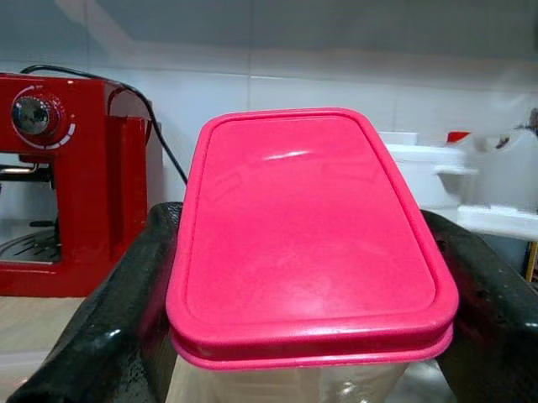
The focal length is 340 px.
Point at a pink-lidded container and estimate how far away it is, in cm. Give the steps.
Position in the image: (313, 285)
Opposite edges: (176, 257), (440, 253)
Apparent size = √((440 - 176)² + (257 - 253)²) = 264 px
True size ≈ 5.4 cm
Distance from the camera = focal length × true size / apparent size = 340 × 5.4 / 264 = 7.0 cm
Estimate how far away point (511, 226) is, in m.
0.431
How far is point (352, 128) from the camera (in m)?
0.109
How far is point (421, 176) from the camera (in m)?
0.421
